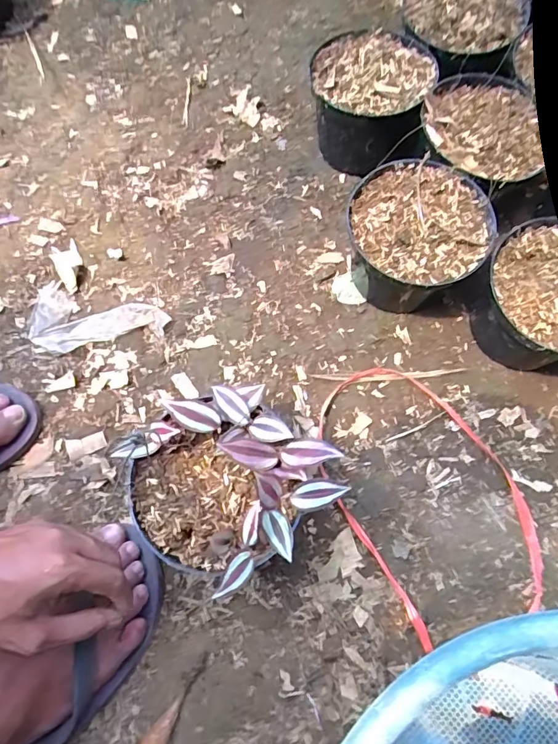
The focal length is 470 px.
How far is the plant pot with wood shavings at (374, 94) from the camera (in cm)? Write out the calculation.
Edges: (364, 29), (364, 176)
Real size ≈ 18.1 cm
Apparent size = 176 − 29 = 147 px
Depth = focal length × real size / apparent size = 470 × 18.1 / 147 = 57.9 cm
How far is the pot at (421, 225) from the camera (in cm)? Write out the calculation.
Edges: (411, 158), (411, 312)
Real size ≈ 17.4 cm
Apparent size = 312 − 158 = 154 px
Depth = focal length × real size / apparent size = 470 × 17.4 / 154 = 53.1 cm
